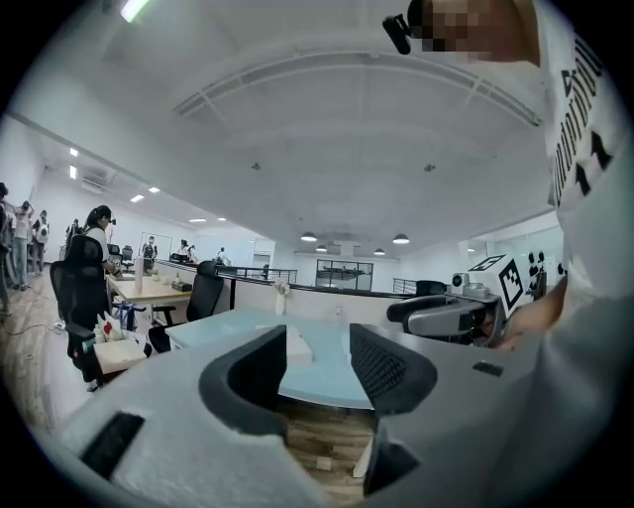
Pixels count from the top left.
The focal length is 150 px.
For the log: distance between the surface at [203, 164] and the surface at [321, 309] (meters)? Estimated: 3.187 m.
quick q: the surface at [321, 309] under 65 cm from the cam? no
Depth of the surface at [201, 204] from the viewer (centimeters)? It's about 243.4 cm away.
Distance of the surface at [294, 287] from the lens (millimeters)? Looks like 1296 mm.
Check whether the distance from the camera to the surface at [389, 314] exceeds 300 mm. no
